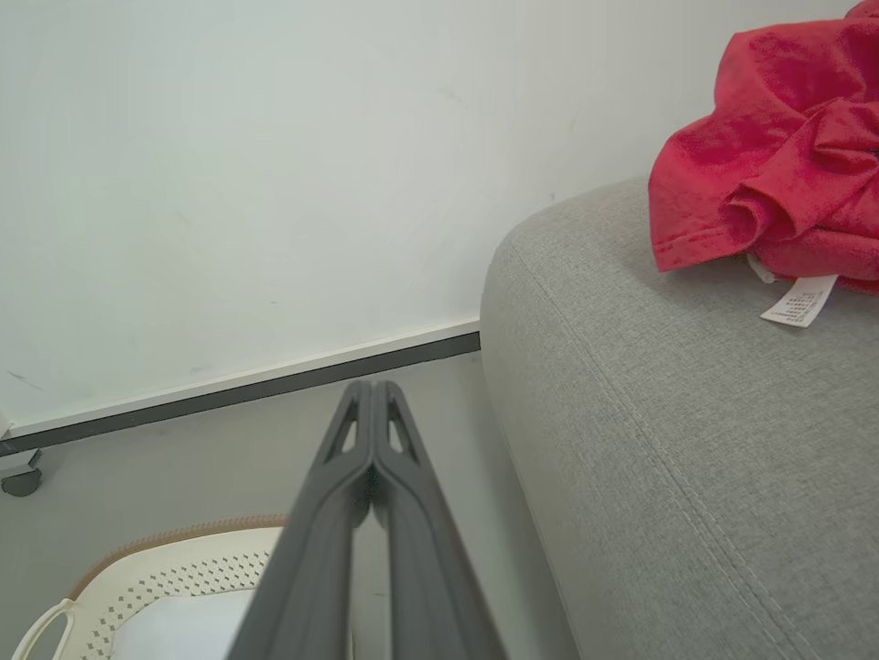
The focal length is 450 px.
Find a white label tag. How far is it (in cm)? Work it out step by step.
Pixel: (797, 302)
Edge pixels: (781, 324), (829, 276)
Size in the image = sqrt((829 - 781)^2 + (324 - 276)^2) = 68 px
Physical size: about 3.3 cm
Depth = focal length * physical size / size in the image = 450 * 3.3 / 68 = 21.8 cm
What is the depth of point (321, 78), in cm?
58.3
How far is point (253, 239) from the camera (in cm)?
71.0
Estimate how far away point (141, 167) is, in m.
0.64
